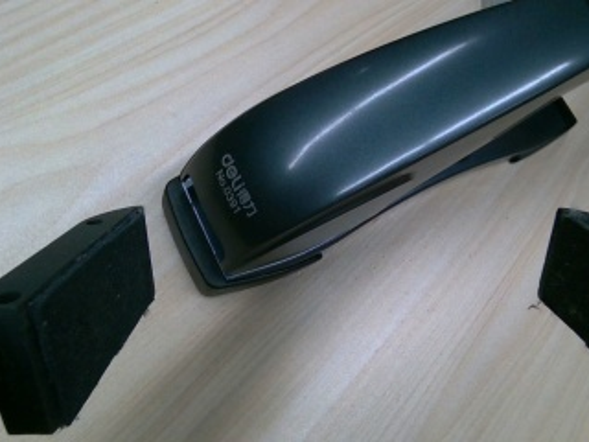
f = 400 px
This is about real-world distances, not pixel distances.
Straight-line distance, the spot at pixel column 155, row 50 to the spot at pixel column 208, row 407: 15.3 centimetres.
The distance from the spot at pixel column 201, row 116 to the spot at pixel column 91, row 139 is 4.5 centimetres.
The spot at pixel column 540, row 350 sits 18.5 centimetres from the camera.
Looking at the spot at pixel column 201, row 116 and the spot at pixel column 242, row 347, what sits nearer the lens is the spot at pixel column 242, row 347.
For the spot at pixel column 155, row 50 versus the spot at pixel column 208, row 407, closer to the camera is the spot at pixel column 208, row 407.
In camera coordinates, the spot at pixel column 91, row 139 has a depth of 16.5 centimetres.
